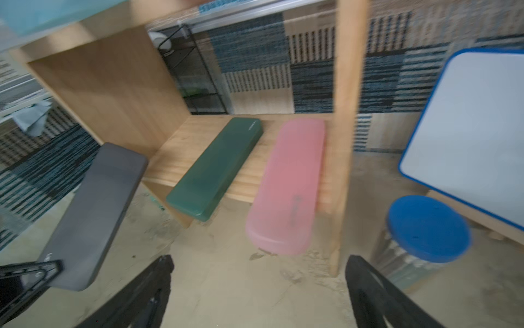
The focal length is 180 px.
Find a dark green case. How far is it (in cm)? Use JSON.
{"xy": [199, 190], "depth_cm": 27.0}
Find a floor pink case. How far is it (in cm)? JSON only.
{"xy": [281, 216], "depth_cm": 21.1}
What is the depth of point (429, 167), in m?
0.340
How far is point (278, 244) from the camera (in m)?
0.195
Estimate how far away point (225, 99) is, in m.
0.634
